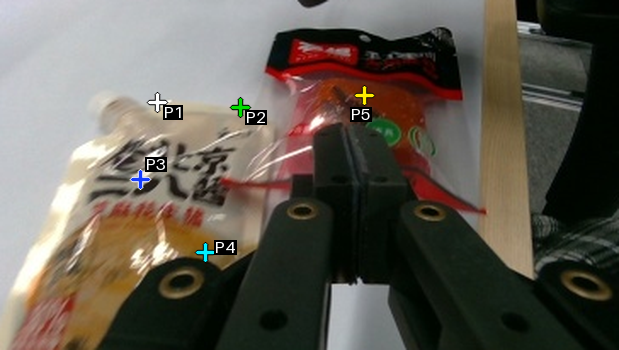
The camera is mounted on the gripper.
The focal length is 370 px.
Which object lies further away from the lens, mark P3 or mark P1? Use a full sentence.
Between mark P3 and mark P1, the one lying at greater depth is mark P1.
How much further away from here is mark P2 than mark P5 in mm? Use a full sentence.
The depth of mark P2 exceeds that of mark P5 by 29 millimeters.
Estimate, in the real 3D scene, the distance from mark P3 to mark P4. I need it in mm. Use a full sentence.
The distance of mark P3 from mark P4 is about 47 millimeters.
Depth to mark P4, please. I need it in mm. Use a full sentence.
Mark P4 has a depth from the camera of 145 millimeters.
